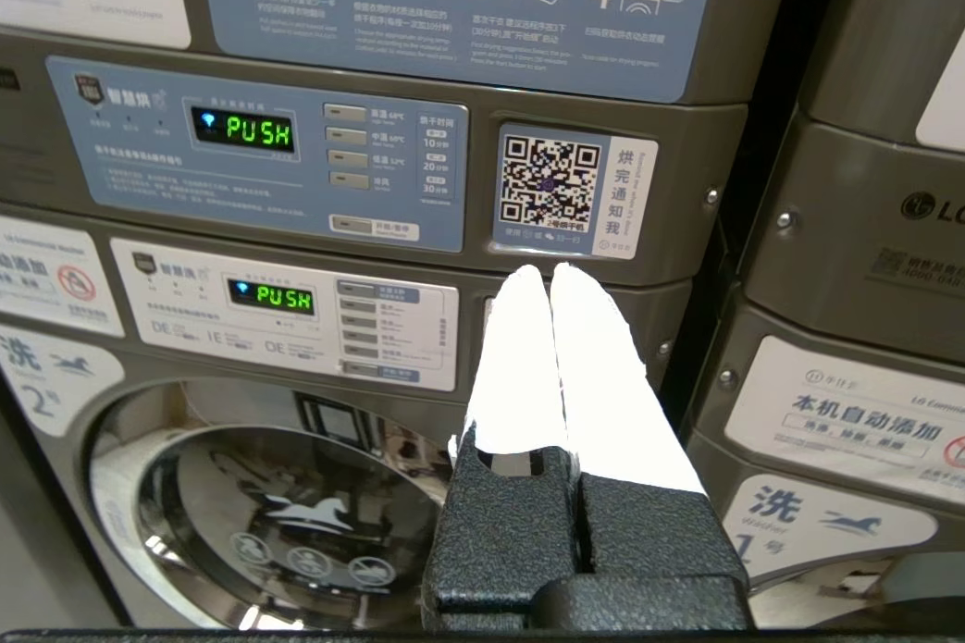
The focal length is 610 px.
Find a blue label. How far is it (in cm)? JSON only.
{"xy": [588, 35], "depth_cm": 33.9}
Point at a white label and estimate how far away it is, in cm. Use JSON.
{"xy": [913, 433], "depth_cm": 42.9}
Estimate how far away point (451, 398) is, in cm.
51.8
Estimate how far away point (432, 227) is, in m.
0.42
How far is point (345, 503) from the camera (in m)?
0.65
